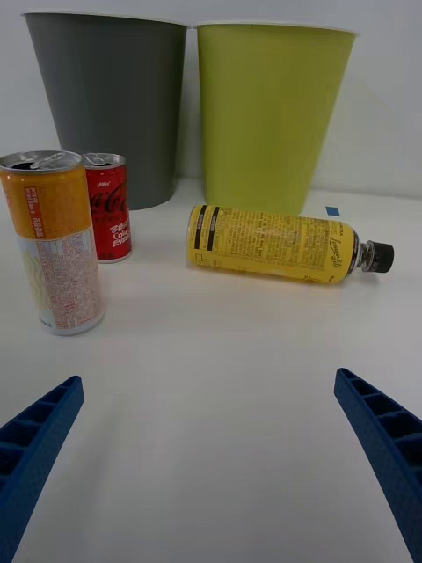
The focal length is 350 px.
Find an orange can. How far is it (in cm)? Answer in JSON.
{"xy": [54, 242], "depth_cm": 23.1}
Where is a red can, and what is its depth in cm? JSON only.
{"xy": [111, 207], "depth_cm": 34.4}
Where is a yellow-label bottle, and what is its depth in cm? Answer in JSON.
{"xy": [276, 244], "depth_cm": 33.4}
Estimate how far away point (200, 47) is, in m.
0.41
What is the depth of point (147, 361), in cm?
26.1
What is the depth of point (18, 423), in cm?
11.3
